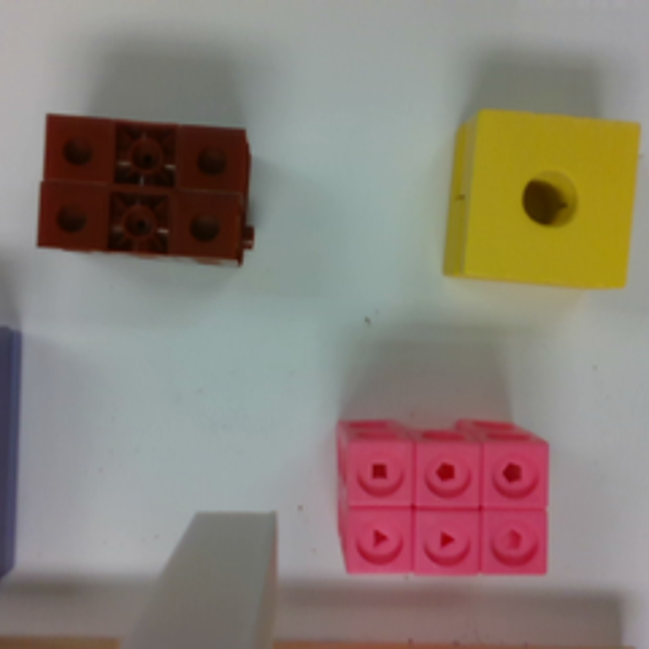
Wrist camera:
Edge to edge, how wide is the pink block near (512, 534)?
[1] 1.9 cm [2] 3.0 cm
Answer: 1
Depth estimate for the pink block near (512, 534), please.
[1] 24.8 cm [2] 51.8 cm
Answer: 1
